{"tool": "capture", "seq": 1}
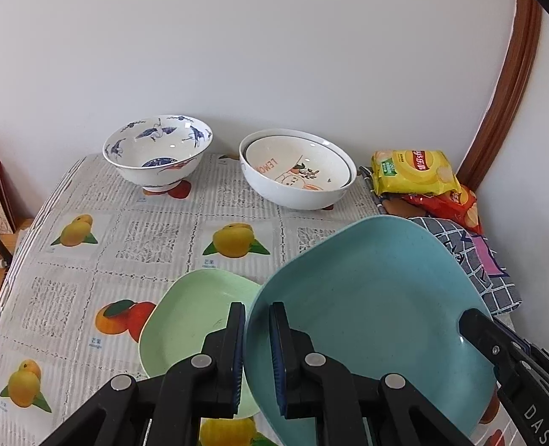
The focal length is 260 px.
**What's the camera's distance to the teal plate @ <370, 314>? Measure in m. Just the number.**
0.138

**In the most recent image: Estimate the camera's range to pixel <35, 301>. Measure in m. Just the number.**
0.220

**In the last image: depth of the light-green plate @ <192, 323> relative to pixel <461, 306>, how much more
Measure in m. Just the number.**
0.119

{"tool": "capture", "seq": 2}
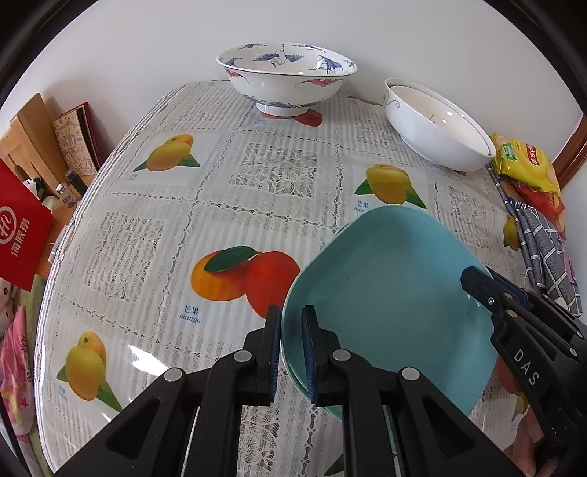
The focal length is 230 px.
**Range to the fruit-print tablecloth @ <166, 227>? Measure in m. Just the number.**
0.175

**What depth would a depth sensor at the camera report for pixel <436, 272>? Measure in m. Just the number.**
0.147

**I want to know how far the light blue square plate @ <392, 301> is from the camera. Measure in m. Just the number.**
0.147

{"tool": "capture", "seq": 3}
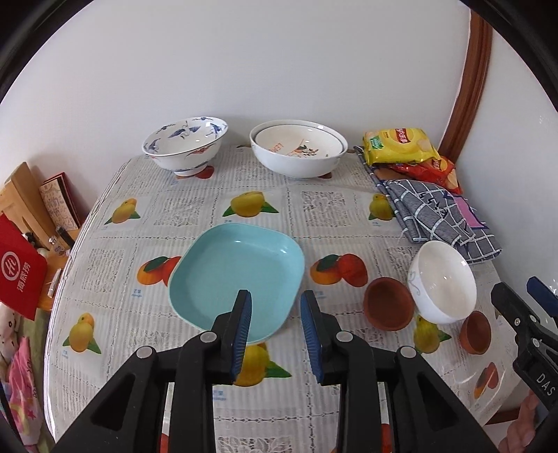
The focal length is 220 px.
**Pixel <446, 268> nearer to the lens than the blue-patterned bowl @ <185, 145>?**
Yes.

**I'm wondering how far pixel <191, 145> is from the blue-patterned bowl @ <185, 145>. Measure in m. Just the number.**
0.015

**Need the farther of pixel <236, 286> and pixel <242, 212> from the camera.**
pixel <242, 212>

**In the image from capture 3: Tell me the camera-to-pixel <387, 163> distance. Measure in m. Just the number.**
0.443

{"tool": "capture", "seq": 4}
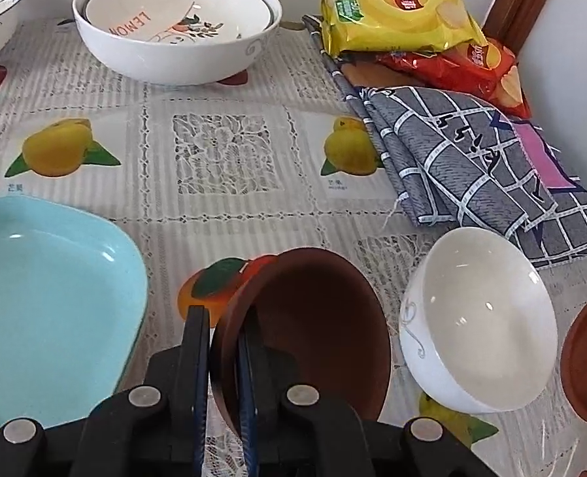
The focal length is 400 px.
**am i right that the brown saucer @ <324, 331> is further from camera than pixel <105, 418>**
Yes.

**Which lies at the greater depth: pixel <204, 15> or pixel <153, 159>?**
pixel <204, 15>

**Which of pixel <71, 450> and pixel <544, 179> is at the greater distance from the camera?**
pixel <544, 179>

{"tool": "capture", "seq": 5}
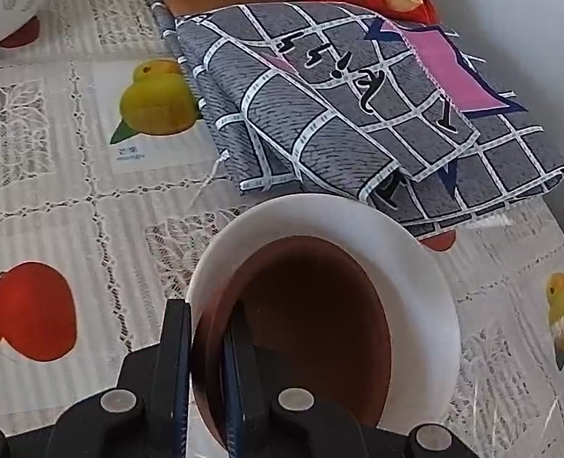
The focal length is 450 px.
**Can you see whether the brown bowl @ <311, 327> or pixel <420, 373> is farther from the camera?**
pixel <420, 373>

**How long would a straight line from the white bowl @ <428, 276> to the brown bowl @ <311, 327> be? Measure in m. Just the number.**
0.091

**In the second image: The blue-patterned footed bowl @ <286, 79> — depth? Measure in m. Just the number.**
0.176

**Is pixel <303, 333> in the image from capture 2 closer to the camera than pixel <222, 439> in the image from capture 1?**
Yes.

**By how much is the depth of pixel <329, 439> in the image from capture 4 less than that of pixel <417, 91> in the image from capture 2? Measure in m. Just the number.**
0.195

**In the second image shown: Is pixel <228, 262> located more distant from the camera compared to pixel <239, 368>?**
Yes.

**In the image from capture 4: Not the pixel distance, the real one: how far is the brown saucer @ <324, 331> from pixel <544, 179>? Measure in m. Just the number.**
0.362

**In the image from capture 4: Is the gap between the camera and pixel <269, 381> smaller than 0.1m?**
Yes.

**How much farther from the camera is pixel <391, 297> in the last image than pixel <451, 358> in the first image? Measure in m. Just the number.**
0.082

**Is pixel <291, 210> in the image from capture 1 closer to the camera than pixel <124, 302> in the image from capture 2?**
No.

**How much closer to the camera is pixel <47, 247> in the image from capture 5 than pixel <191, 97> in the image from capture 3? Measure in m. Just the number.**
0.176

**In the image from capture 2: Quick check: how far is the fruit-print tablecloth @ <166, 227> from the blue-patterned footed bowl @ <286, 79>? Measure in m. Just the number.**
0.185

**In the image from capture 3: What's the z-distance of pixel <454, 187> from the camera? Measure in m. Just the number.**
0.368

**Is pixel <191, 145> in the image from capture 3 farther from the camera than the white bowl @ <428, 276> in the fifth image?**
Yes.

